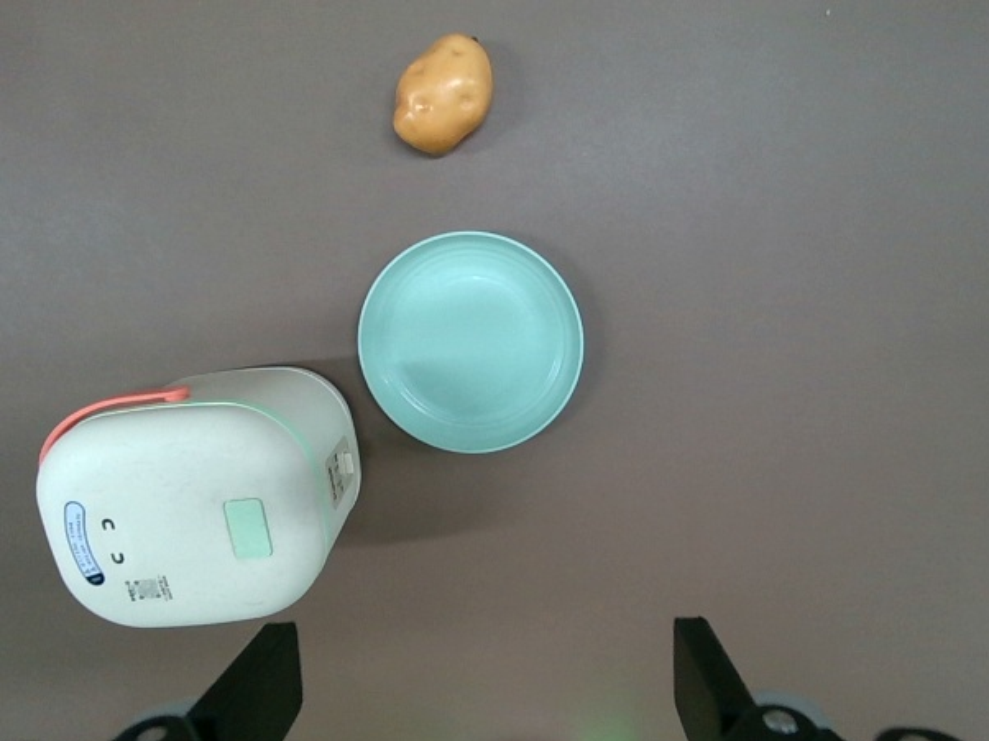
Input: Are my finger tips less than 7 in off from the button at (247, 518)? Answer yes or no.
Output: no
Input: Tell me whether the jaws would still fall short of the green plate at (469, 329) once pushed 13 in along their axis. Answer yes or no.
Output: yes
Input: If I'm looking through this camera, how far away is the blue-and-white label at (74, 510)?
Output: 17 in
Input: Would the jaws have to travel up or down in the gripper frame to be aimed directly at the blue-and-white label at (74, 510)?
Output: down
